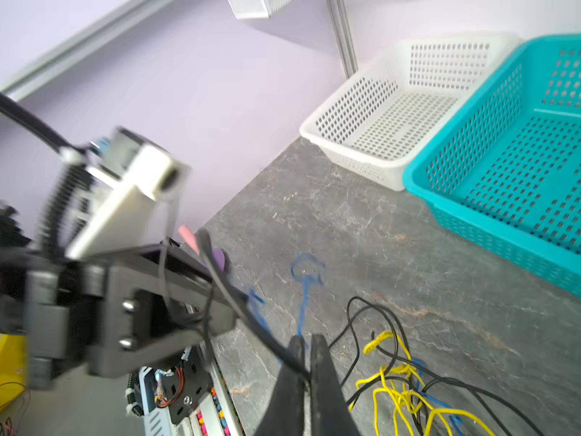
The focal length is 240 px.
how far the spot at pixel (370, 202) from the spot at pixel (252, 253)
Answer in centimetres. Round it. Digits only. 26
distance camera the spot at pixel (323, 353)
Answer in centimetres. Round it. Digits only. 8
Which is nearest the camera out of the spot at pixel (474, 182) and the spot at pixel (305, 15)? spot at pixel (474, 182)
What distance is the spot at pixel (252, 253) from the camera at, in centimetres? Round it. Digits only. 52
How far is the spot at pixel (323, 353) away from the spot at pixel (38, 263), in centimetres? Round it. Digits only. 16
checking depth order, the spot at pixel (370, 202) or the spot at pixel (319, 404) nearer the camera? spot at pixel (319, 404)
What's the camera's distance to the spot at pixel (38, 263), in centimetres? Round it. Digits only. 14
